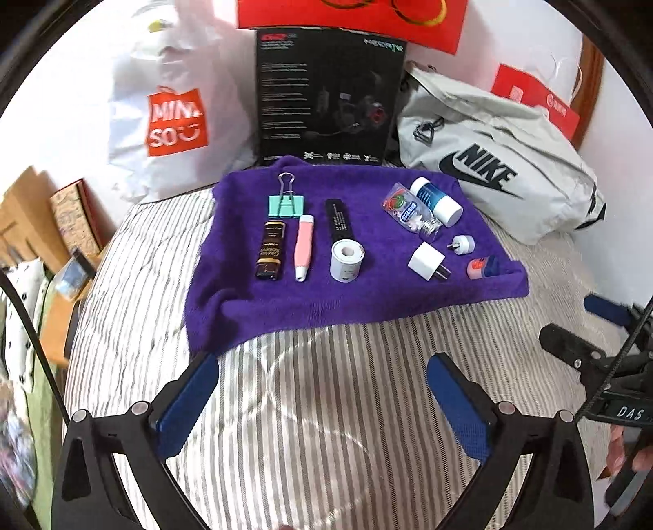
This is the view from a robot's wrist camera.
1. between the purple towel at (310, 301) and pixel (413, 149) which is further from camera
pixel (413, 149)
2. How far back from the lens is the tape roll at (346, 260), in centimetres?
22.3 cm
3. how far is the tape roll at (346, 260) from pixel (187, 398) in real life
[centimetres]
17.4 cm
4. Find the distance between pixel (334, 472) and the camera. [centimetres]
14.8 cm
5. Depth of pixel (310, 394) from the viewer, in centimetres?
18.6 cm
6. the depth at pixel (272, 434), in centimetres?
16.4 cm
